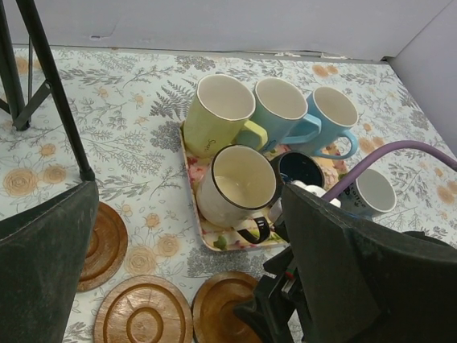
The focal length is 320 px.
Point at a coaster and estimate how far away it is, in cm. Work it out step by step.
Pixel: (145, 310)
Opposite edges: (99, 309), (189, 309)
Span in pixels = 189 - 99 = 90 px
Actual span ≈ 10.2 cm
Distance from the camera = focal length · actual span / span in pixels = 320 · 10.2 / 90 = 36.3 cm
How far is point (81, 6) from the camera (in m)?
0.508
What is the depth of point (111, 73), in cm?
53.5
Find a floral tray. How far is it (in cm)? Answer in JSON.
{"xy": [218, 238], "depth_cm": 43.1}
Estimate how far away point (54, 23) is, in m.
0.519
